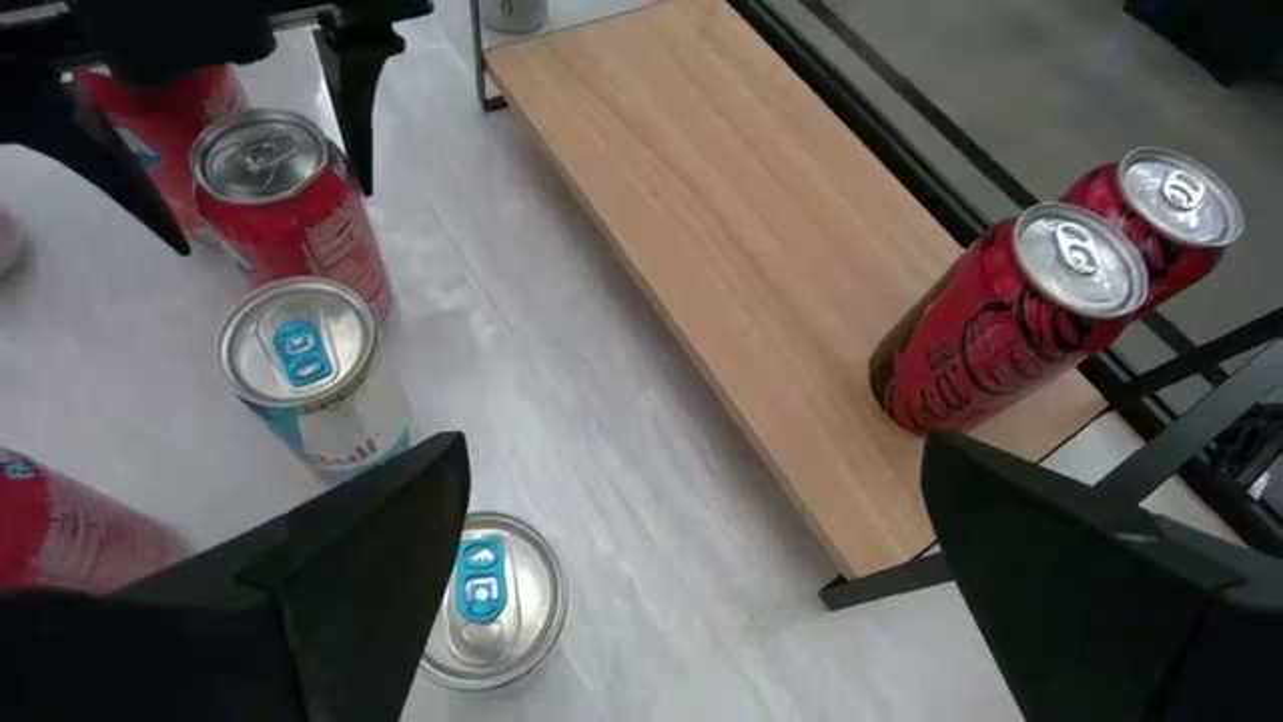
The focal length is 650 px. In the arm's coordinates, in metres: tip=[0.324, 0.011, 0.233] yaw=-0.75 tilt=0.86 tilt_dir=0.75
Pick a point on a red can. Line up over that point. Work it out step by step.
Red can: pixel (281, 201)
Spot straight below the gripper: (621, 629)
Offset right in the picture ≈ -0.155 m
Offset up in the picture ≈ 0.153 m
Picture right, in the arm's axes = (cos(yaw), sin(yaw)) = (cos(-0.75), sin(-0.75)) = (0.732, -0.682)
Picture up, in the arm's axes = (-sin(yaw), cos(yaw)) = (0.682, 0.732)
Move = offset right × picture right + offset up × picture up = -0.155 × (0.732, -0.682) + 0.153 × (0.682, 0.732) = (-0.009, 0.218) m
Goal = tip + move = (0.324, 0.011) + (-0.009, 0.218) = (0.315, 0.229) m
Length of the move = √((-0.009)² + 0.218²) = 0.218 m
Lined up already (within 0.02 m)? 0.218 ≥ 0.02, so no
